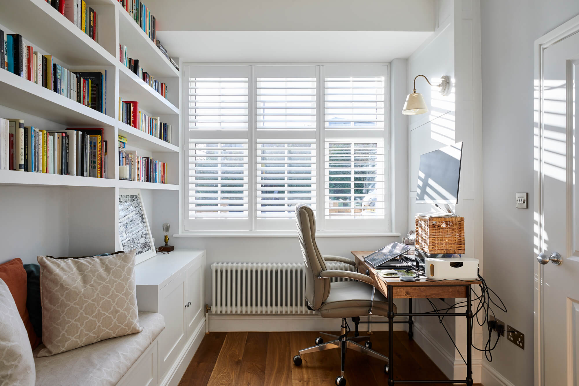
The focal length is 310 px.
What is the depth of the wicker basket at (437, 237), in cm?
188.4
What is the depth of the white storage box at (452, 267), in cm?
183.2
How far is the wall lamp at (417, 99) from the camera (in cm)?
225.0
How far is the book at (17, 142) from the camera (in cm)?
125.5
